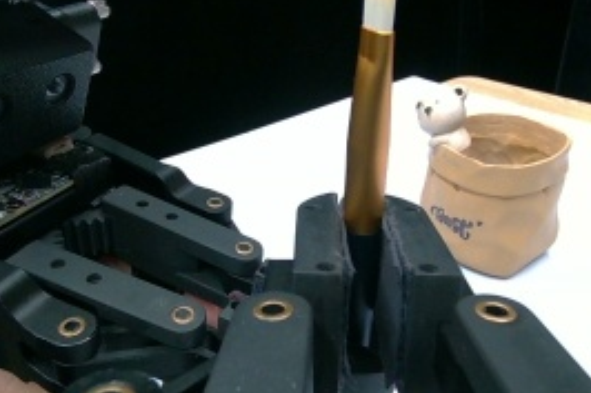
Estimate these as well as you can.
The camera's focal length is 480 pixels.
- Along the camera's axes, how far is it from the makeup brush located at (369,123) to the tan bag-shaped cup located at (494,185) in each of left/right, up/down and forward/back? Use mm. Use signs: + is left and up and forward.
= -86, 0, 169
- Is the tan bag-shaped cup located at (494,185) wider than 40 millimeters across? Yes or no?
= yes
